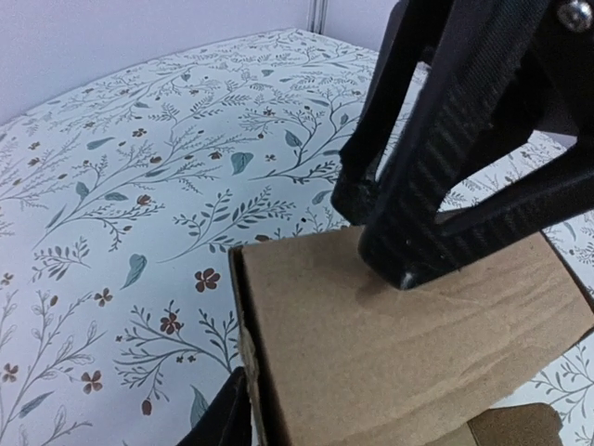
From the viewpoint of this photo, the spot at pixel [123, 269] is 18.5 centimetres away.
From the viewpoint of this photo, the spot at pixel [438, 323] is 6.9 centimetres away.
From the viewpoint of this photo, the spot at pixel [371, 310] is 7.1 centimetres away.
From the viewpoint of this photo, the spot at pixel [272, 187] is 25.1 centimetres away.
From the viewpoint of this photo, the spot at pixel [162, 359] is 14.9 centimetres away.
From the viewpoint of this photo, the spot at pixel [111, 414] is 12.2 centimetres away.
